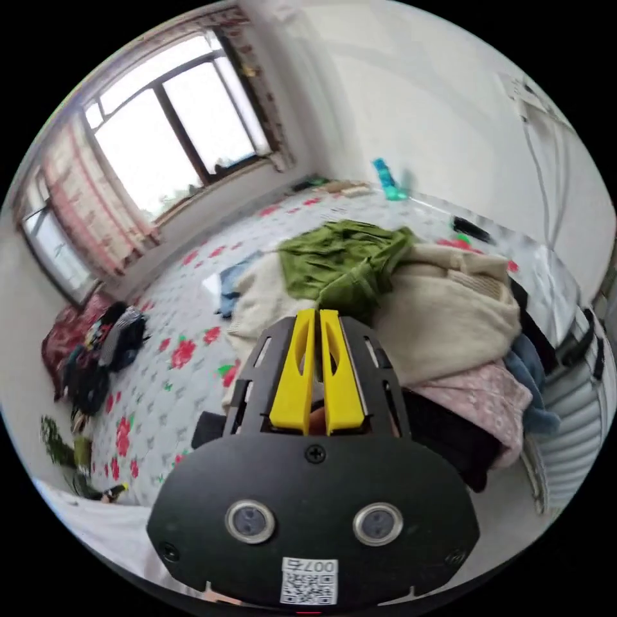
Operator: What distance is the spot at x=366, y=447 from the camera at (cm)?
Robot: Around 4.6 cm.
